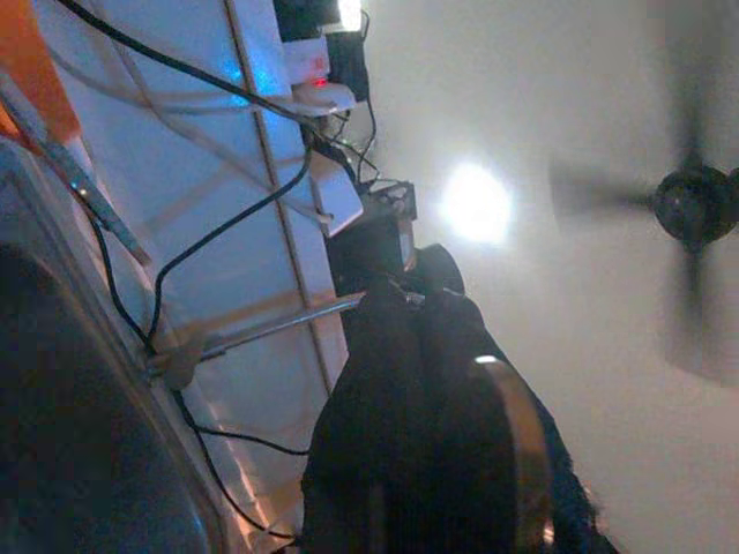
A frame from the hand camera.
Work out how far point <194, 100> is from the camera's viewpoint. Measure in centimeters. 42.2 cm
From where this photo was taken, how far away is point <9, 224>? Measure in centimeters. 31.2 cm
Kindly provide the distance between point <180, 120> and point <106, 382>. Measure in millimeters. 253 mm
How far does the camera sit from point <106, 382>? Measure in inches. 17.2 in
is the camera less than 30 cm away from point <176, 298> no
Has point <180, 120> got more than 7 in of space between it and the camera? yes
